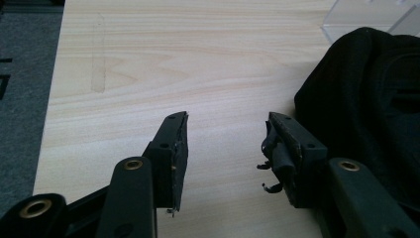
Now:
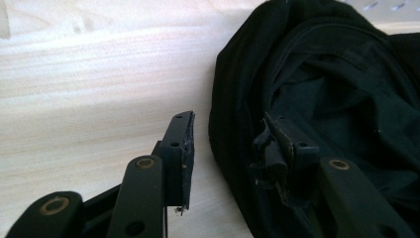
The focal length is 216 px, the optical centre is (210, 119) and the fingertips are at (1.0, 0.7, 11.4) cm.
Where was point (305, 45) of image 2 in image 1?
[390, 78]
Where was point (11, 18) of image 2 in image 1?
[107, 77]
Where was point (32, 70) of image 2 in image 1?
[118, 117]
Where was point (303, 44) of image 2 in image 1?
[388, 77]
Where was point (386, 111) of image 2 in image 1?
out of view
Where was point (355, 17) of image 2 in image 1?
out of view
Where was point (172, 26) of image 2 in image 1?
[242, 77]
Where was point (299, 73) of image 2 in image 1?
[394, 109]
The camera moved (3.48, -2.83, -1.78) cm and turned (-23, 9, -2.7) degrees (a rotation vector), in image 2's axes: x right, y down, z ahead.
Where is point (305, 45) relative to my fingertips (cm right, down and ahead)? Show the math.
Match in image 1: (390, 78)
Lens distortion: small
With the camera's turn undone = (390, 78) rotated by (23, -9, 2.7) degrees = (365, -5)
Parallax in x = 365 - 305 = 60 px
Pixels from centre = 365 - 210 = 155 px
Depth = (focal length · move right - pixels from centre · move ahead) / parallax = (216 · 3.48 - 155 · (-1.78)) / 60 = (751.68 - (-275.9)) / 60 = 1027.58 / 60 = 17.1 cm
Right of the camera ≈ 7.7 cm
Down from the camera ≈ -6.0 cm
From the fingertips = (right, down, depth) - fingertips = (7.7, -6.0, 17.1) - (1.0, 0.7, 11.4) = (6.7, -6.7, 5.7) cm
Between the fingers? no
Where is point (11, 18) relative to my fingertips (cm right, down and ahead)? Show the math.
Match in image 1: (107, 77)
Lens distortion: small
With the camera's turn undone = (107, 77) rotated by (23, -9, 2.7) degrees = (39, -46)
Parallax in y = -46 - 18 = -64 px
Pixels from centre = -46 - 119 = -165 px
Depth = (focal length · move down - pixels from centre · move ahead) / parallax = (216 · (-2.83) - (-165) · (-1.78)) / (-64) = (-611.28 - 293.7) / (-64) = -904.98 / (-64) = 14.1 cm
Right of the camera = (x - centre x) · depth / focal length = (11 - 210) · 14.1 / 216 = -13.0 cm
Down from the camera = (y - centre y) · depth / focal length = (18 - 119) · 14.1 / 216 = -6.6 cm
From the fingertips = (right, down, depth) - fingertips = (-13.0, -6.6, 14.1) - (1.0, 0.7, 11.4) = (-14.0, -7.3, 2.7) cm
Between the fingers? no
